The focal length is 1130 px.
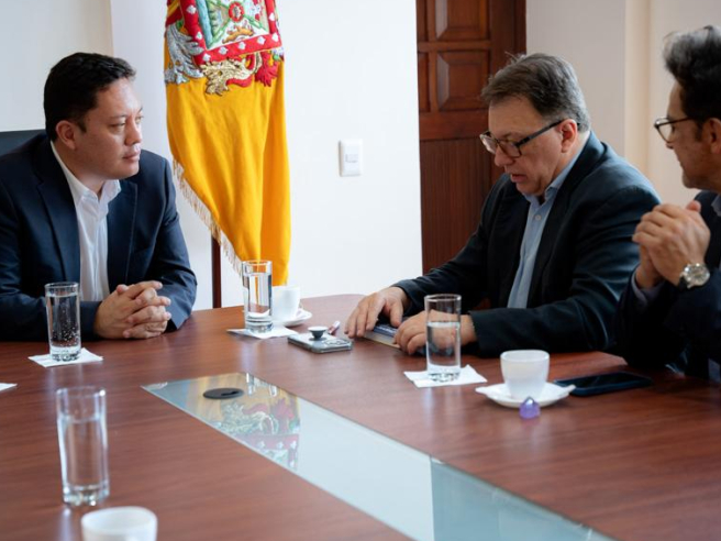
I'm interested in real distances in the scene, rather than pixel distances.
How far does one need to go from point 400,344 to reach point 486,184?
3.11 m

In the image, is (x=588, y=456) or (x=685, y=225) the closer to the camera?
(x=588, y=456)

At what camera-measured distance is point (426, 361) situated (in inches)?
79.0

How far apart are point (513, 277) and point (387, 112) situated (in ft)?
6.05

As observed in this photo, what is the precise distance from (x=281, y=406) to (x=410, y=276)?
2639mm

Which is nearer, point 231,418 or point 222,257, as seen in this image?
point 231,418

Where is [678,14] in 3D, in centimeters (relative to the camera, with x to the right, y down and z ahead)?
(124, -99, 440)

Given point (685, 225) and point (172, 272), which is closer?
point (685, 225)

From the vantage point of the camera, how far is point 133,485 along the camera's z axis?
1449mm

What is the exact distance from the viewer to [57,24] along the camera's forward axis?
3746mm

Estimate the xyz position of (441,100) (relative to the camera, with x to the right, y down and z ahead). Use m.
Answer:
(0.35, -0.75, 4.98)

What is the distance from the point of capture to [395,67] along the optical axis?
4.25m

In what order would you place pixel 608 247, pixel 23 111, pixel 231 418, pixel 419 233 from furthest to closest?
pixel 419 233 > pixel 23 111 > pixel 608 247 > pixel 231 418

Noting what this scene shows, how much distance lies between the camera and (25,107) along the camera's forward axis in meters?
3.73

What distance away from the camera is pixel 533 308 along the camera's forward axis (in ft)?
7.17

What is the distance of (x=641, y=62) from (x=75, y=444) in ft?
12.2

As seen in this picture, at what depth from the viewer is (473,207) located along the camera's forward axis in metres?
5.17

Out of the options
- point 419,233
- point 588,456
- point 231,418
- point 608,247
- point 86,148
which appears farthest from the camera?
point 419,233

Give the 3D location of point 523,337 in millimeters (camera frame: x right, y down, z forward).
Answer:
(301, 123, 2085)

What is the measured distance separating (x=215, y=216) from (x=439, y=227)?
1575 mm

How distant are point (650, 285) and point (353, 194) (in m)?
2.37

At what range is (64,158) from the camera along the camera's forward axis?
9.07ft

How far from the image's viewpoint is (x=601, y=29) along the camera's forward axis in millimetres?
4670
